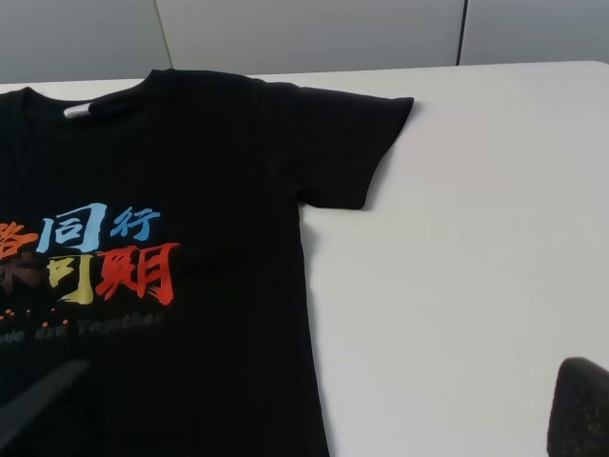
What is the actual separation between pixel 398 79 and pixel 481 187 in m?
0.190

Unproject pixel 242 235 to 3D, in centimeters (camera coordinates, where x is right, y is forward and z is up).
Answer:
(-5.2, 49.8, -0.3)

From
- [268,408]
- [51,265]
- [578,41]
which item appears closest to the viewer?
[268,408]

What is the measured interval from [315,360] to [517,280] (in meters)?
0.168

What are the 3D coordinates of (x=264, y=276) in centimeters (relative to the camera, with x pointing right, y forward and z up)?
(-3.1, 46.4, -3.6)

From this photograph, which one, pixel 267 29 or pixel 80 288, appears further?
pixel 267 29

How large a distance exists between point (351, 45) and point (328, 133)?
0.210 meters

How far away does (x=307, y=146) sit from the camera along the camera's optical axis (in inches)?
22.62

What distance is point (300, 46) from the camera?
746 mm

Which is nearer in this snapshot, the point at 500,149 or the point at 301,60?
the point at 500,149

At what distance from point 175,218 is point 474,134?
30.0 cm

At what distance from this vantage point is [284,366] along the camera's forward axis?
1.329 ft

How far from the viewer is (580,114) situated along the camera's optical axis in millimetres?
578

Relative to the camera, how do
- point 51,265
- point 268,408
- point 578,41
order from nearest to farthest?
point 268,408 → point 51,265 → point 578,41

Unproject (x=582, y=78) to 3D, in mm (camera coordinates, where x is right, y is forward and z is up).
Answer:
(301, 622, 165)

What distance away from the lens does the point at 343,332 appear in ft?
1.391

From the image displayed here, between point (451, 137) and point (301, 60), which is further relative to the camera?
point (301, 60)

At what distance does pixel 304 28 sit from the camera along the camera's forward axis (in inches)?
28.76

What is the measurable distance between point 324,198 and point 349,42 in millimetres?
306

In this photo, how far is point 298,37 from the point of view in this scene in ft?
2.424

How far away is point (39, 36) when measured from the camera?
76.4cm

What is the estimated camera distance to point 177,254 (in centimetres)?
48.8

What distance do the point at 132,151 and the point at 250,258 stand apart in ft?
0.673
